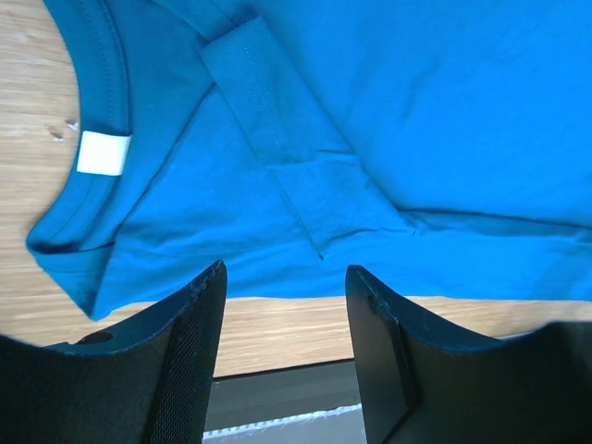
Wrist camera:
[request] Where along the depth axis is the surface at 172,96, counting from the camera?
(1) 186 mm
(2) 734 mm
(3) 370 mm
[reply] 1
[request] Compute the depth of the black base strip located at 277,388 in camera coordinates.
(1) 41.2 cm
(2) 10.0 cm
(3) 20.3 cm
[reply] 1
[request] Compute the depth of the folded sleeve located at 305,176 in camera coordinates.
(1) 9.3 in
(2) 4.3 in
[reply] 1
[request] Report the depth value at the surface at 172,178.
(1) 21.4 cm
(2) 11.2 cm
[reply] 1
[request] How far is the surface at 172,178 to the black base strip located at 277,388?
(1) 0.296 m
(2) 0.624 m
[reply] 1
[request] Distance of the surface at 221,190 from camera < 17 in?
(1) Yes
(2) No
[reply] 1
